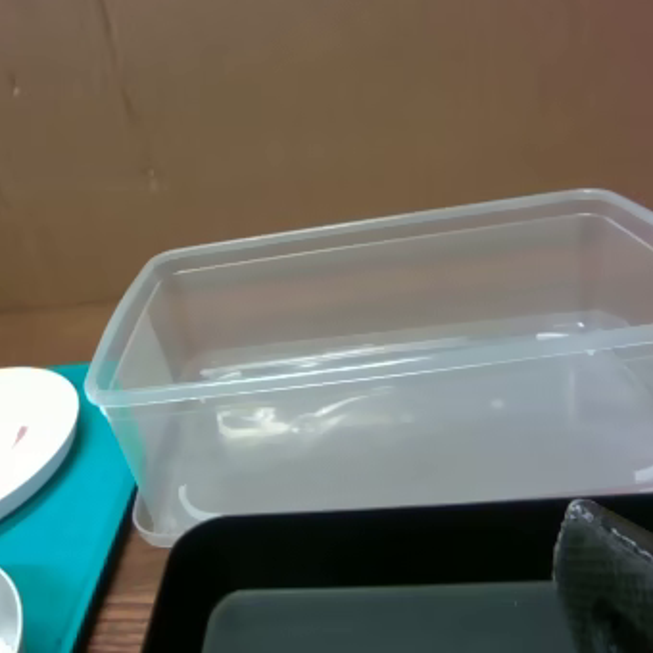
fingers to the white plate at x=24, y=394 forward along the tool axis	13 in.
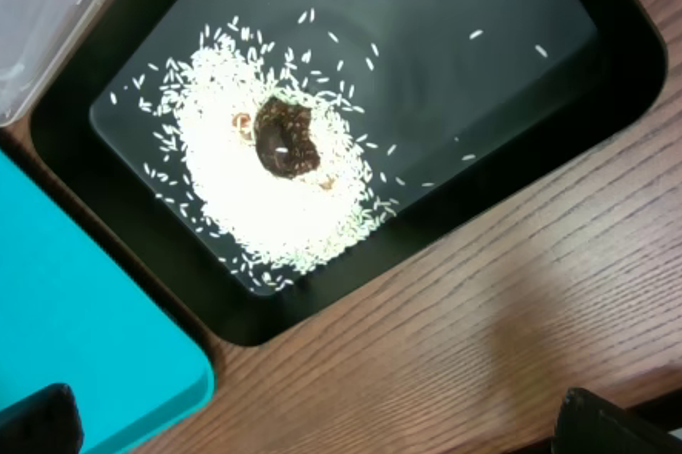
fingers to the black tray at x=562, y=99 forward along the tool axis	7 in.
